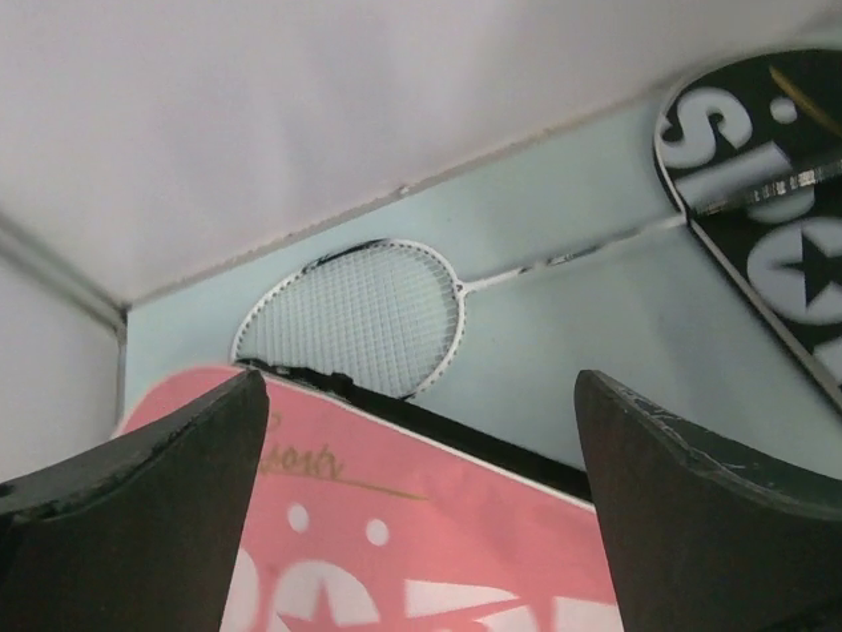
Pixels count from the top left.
Operator: If the gripper's fingertips can travel only 70 centimeters, is the white racket at x=363, y=316 out of reach?
[a] No
[b] Yes
Robot: [a]
Operator: Is the pink cover at x=402, y=539 past the 24 centimeters mark from the gripper's fingertips when measured in a straight line?
[a] No
[b] Yes
Robot: [b]
